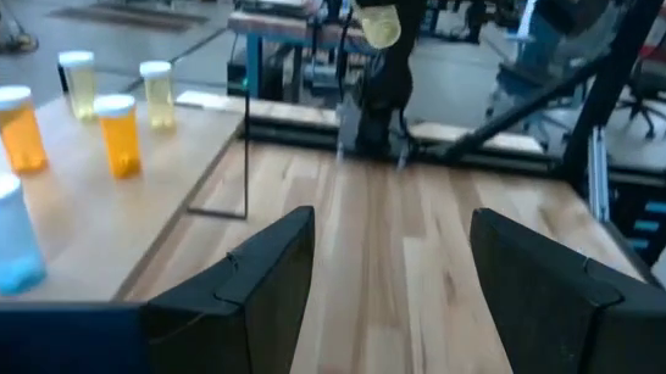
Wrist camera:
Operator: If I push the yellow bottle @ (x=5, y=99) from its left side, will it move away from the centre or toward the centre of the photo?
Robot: toward the centre
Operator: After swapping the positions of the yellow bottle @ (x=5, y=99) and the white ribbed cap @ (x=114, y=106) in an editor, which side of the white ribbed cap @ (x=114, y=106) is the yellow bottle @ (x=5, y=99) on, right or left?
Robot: right
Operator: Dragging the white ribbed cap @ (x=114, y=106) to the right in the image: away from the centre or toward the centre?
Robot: toward the centre
